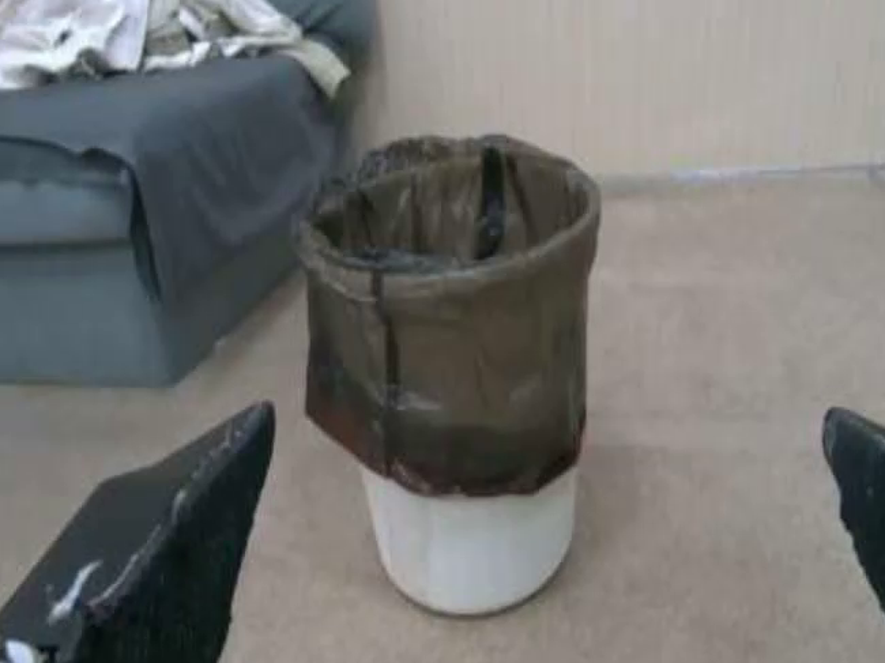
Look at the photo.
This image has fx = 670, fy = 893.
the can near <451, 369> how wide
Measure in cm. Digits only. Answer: 23
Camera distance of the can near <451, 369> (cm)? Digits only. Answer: 47
